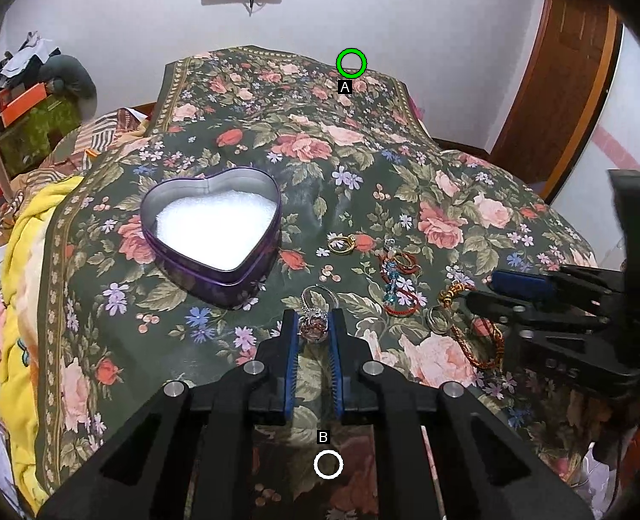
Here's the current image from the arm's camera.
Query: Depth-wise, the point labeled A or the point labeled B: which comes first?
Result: The point labeled B.
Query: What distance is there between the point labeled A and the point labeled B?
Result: 1688 mm.
